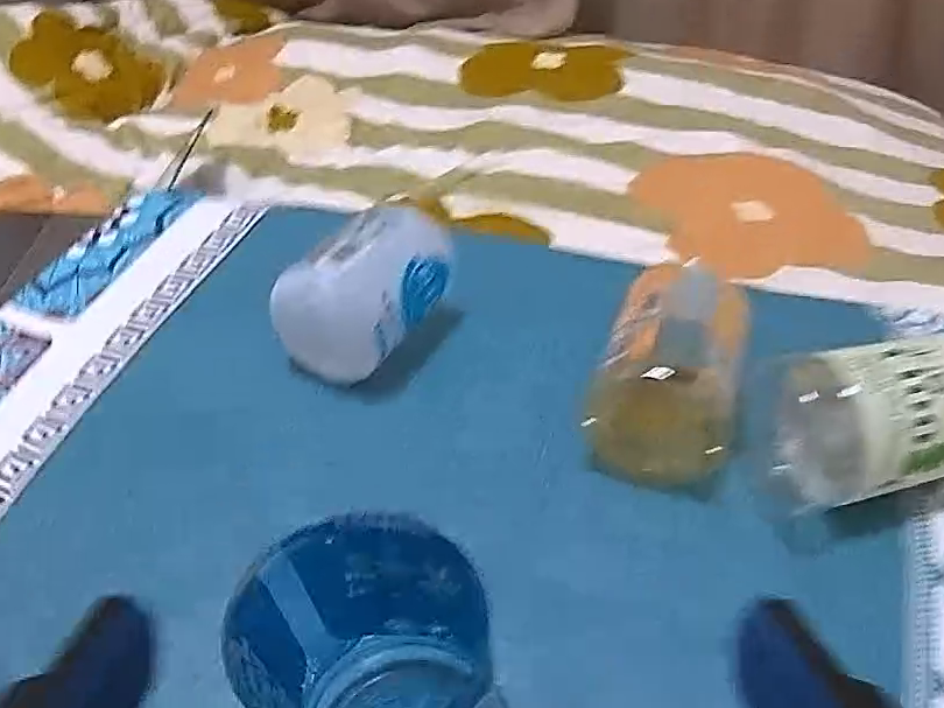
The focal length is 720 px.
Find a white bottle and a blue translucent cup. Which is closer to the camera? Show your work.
White bottle: at (350, 302), depth ≈ 30.4 cm
Blue translucent cup: at (356, 629), depth ≈ 19.6 cm
Depths: 19.6 < 30.4
Closer to the camera: blue translucent cup
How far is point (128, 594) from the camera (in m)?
0.265
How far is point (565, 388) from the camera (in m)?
0.328
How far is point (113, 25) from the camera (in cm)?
120.3
